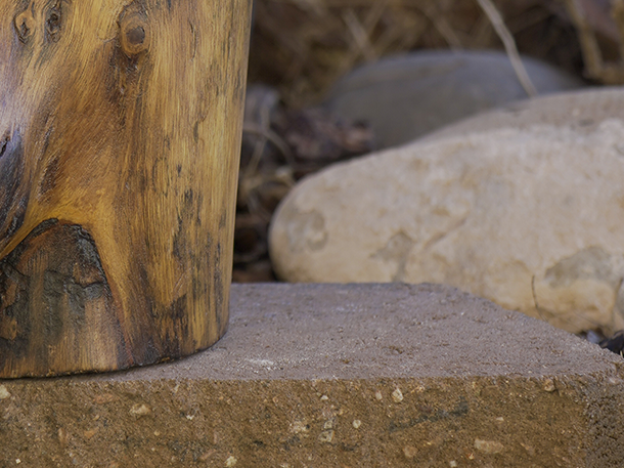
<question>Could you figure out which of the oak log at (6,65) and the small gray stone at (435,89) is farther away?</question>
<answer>the small gray stone</answer>
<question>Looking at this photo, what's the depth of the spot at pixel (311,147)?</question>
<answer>1163 millimeters</answer>
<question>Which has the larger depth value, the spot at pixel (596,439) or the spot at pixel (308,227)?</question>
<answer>the spot at pixel (308,227)</answer>
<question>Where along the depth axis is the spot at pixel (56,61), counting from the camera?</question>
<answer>691 millimeters</answer>
